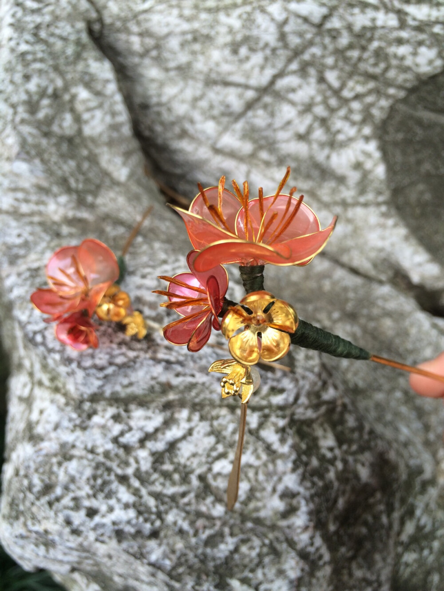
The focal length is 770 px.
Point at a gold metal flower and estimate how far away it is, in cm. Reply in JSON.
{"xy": [259, 328], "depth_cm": 18.1}
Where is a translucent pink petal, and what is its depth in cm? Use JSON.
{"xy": [241, 254], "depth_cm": 17.4}
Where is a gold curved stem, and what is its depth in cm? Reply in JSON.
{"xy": [236, 463], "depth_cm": 20.5}
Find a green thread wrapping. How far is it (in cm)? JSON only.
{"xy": [326, 342], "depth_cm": 19.5}
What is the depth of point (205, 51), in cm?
30.4
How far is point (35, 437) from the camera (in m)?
0.246
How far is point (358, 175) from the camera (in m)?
0.303
